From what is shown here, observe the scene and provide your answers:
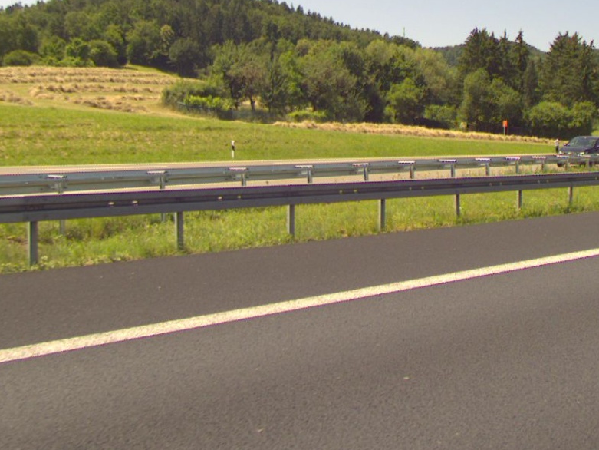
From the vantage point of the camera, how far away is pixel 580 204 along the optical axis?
16722 millimetres

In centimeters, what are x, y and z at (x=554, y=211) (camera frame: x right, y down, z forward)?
(528, -28, 1576)

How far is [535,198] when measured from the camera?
696 inches

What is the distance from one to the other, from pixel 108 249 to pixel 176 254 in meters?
0.99

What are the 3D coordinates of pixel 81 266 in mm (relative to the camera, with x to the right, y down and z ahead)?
(-2483, 448, 8832)

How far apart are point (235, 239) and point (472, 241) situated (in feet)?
11.3

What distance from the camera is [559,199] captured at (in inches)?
705

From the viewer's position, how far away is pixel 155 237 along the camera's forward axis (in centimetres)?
1165

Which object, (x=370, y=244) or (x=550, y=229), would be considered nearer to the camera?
(x=370, y=244)

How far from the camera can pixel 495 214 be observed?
15.0m

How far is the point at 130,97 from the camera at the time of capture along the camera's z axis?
212ft

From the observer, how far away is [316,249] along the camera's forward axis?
33.6 ft

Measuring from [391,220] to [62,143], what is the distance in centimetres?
2677

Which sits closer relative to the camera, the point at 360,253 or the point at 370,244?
the point at 360,253

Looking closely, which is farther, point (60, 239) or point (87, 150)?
point (87, 150)

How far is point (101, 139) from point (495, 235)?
30.1 m

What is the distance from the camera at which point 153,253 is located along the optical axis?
33.9 feet

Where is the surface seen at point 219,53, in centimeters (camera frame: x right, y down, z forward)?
(-748, -1555, 7075)

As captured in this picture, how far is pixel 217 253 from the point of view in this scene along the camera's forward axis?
385 inches

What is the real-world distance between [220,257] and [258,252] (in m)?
0.75

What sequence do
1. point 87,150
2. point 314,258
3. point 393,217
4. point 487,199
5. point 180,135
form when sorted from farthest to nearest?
point 180,135 > point 87,150 > point 487,199 > point 393,217 > point 314,258

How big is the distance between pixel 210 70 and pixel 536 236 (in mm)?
62108

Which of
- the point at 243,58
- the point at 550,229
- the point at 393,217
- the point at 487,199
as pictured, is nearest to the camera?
the point at 550,229
